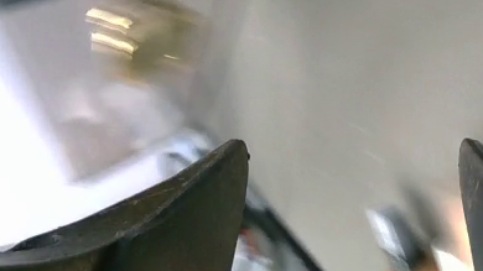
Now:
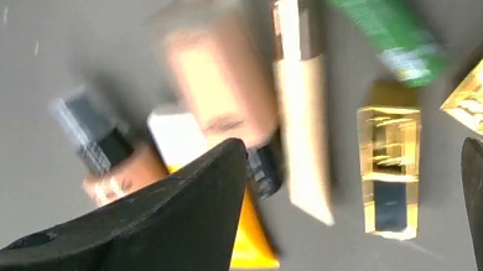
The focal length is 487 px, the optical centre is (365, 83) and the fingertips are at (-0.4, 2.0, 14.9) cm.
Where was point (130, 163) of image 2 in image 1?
out of view
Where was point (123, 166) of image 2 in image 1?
out of view
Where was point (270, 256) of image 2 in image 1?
out of view
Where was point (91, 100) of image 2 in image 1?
[406, 221]
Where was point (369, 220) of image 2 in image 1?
out of view
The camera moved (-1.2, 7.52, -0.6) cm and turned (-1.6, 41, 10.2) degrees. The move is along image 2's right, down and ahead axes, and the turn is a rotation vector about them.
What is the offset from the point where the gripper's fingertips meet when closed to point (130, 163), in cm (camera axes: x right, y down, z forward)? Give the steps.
Same point in image 1: out of view, so can't triangulate
Depth by eye: about 25.4 cm
Right of the camera = (x - centre x) * depth / focal length = (130 - 365) * 25.4 / 487 = -12.3 cm
Down from the camera = (y - centre y) * depth / focal length = (163 - 83) * 25.4 / 487 = 4.2 cm
Offset = (right, down, depth) - fingertips = (-12.3, 4.2, 25.4) - (-0.4, 2.0, 14.9) = (-11.9, 2.2, 10.5) cm
Would closing now pinch that exact spot? no
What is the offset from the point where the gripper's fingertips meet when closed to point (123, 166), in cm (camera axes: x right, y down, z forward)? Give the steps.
Same point in image 1: out of view, so can't triangulate
Depth by eye: about 25.3 cm
Right of the camera: about -12.7 cm
Down from the camera: about 4.4 cm
Offset = (right, down, depth) - fingertips = (-12.7, 4.4, 25.3) - (-0.4, 2.0, 14.9) = (-12.3, 2.4, 10.4) cm
Would closing now pinch that exact spot? no
